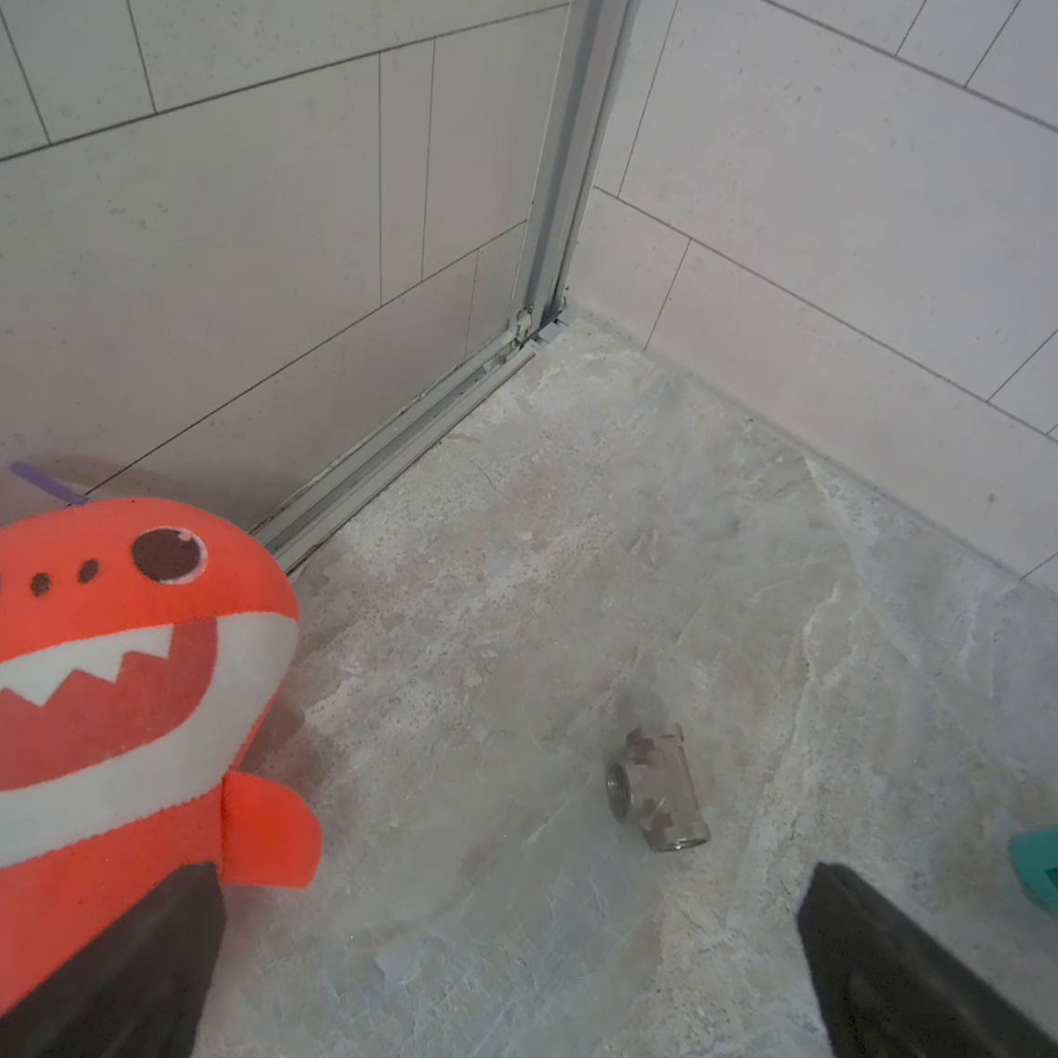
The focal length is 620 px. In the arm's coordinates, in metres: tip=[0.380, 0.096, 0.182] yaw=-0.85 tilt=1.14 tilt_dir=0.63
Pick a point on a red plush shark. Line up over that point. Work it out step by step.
Red plush shark: pixel (67, 681)
Spot straight below the gripper: (418, 982)
Error right in the picture ≈ -0.109 m
Error up in the picture ≈ 0.059 m
Picture right, in the arm's axes = (cos(yaw), sin(yaw)) = (cos(-0.85), sin(-0.85)) = (0.660, -0.751)
Picture up, in the arm's axes = (-sin(yaw), cos(yaw)) = (0.751, 0.660)
Move = error right × picture right + error up × picture up = -0.109 × (0.660, -0.751) + 0.059 × (0.751, 0.660) = (-0.028, 0.121) m
Target = tip + move = (0.380, 0.096) + (-0.028, 0.121) = (0.352, 0.217) m
Length of the move = √((-0.028)² + 0.121²) = 0.124 m
Lined up to begin with (within 0.02 m)? 0.124 ≥ 0.02, so no
